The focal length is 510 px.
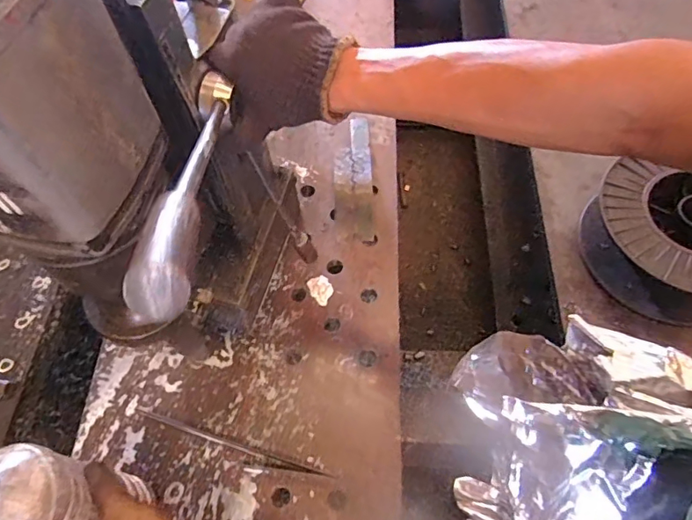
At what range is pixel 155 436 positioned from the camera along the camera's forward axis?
680 mm

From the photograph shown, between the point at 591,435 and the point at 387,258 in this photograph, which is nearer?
the point at 591,435

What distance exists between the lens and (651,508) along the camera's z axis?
0.49m

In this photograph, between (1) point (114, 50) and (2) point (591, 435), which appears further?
(2) point (591, 435)

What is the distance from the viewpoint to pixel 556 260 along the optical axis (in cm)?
82.6

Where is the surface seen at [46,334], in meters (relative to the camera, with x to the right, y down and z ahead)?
(-0.454, 0.113, 0.755)

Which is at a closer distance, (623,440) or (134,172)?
(134,172)

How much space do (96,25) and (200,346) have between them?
0.51m

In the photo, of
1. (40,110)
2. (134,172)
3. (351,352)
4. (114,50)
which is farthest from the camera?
(351,352)

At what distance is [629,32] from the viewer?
1047mm

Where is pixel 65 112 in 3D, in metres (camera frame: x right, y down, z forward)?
(-0.171, -0.090, 0.305)

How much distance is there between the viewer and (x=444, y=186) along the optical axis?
1760 millimetres

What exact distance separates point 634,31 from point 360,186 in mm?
687

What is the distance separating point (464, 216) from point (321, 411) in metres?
1.18

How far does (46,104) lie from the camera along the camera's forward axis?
290 millimetres

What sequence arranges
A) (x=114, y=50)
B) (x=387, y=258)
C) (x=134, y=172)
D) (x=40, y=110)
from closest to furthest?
(x=40, y=110), (x=114, y=50), (x=134, y=172), (x=387, y=258)

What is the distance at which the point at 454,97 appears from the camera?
38.8 cm

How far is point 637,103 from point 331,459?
0.53m

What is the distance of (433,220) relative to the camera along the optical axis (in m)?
1.73

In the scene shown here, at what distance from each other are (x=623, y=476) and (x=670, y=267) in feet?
1.06

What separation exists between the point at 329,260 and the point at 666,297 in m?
0.51

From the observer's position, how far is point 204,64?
18.93 inches

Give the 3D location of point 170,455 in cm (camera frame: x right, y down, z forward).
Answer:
(-23.5, 26.1, 67.0)
